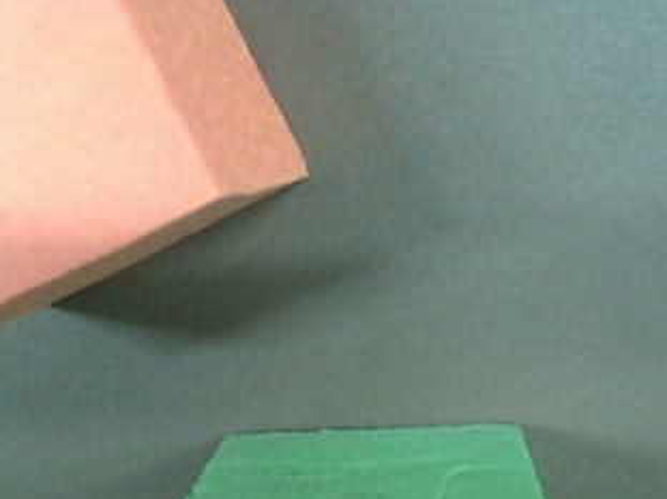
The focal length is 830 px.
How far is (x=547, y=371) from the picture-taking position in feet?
0.53

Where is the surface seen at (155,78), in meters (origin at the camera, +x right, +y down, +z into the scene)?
(-0.021, -0.021, 0.105)

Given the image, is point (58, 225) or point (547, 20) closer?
point (58, 225)

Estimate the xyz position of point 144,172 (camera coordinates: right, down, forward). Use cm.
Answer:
(-2.3, -0.9, 10.7)

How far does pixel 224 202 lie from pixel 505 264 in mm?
65

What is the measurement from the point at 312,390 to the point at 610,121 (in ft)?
0.26

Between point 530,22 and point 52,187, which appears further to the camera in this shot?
point 530,22

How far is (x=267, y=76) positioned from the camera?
0.16 metres

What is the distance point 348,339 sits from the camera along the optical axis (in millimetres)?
166

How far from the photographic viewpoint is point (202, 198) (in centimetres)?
10.6

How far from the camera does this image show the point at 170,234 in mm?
131

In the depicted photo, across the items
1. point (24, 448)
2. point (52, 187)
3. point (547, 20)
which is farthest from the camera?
point (24, 448)

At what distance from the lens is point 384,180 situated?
0.16 metres

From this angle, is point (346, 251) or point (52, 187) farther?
point (346, 251)

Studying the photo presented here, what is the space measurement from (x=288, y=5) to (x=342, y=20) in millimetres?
10

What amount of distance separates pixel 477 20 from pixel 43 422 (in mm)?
120

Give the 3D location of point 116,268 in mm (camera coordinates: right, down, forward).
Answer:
(-40, 4, 161)

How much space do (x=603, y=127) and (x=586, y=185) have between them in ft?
0.04

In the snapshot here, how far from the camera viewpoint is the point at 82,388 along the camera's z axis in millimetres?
177

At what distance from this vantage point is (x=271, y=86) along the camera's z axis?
16.3 centimetres

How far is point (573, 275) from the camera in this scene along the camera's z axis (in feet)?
0.52

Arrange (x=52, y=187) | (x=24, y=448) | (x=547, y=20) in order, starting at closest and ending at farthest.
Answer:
(x=52, y=187), (x=547, y=20), (x=24, y=448)

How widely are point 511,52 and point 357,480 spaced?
0.272ft
